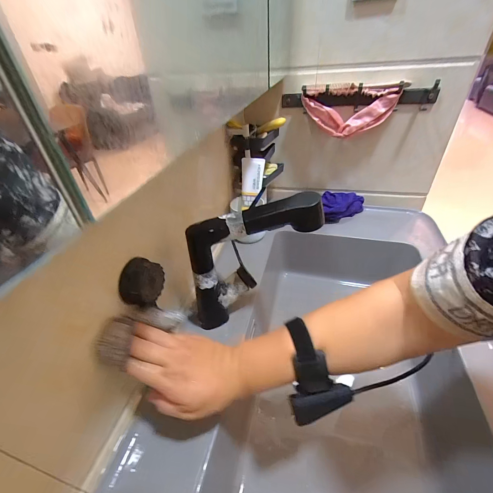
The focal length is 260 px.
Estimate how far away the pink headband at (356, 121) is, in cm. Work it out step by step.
Edges: (301, 98), (401, 94)
Actual size ≈ 23.6 cm
Size in pixels = √((401 − 301)² + (98 − 94)²) = 100 px
Distance = focal length × actual size / size in pixels = 260 × 23.6 / 100 = 61.4 cm
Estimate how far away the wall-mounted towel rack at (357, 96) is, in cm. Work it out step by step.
Edges: (281, 101), (439, 93)
Actual size ≈ 36.8 cm
Size in pixels = √((439 − 281)² + (101 − 93)²) = 158 px
Distance = focal length × actual size / size in pixels = 260 × 36.8 / 158 = 60.6 cm
